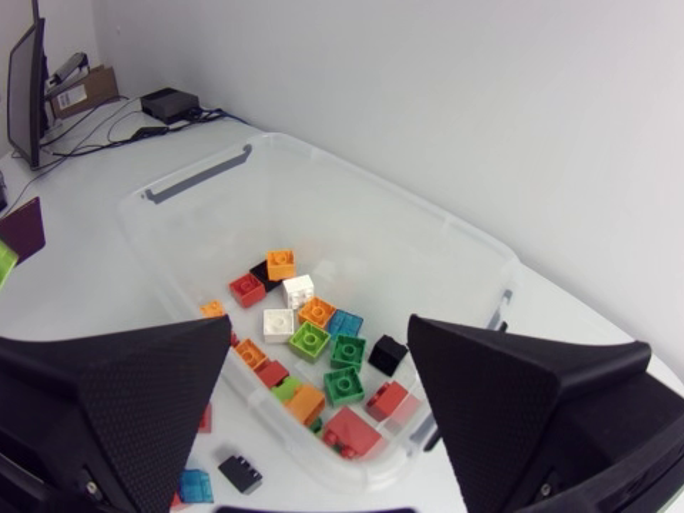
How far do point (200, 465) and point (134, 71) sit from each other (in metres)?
1.72

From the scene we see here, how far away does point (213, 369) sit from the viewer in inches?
3.43

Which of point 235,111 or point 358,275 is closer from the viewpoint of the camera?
point 358,275

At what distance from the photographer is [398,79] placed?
462 mm

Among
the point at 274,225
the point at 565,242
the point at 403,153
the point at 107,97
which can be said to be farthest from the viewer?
the point at 107,97

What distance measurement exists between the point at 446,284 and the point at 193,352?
0.22 metres

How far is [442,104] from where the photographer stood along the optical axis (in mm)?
439

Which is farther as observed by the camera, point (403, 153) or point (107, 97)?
point (107, 97)

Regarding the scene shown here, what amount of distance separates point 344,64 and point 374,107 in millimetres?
99

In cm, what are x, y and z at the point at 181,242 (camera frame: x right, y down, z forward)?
(-16.0, -1.2, 29.7)

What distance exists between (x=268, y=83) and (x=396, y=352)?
2.102 ft

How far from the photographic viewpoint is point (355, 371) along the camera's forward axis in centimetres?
29.8

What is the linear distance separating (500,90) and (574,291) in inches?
13.16

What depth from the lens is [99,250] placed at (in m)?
0.42

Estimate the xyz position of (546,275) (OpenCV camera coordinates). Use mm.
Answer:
(338, 36, 459)

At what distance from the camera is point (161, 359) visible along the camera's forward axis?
0.195 feet

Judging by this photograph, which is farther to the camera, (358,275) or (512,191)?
(512,191)

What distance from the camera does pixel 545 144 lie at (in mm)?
364

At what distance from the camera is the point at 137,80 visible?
120.1 centimetres

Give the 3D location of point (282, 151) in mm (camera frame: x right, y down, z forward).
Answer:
(-60, -108, 318)

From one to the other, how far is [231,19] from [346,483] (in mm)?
880

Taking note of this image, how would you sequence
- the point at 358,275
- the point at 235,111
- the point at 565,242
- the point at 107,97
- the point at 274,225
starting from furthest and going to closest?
the point at 107,97 → the point at 235,111 → the point at 565,242 → the point at 274,225 → the point at 358,275

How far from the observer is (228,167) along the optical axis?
0.30m
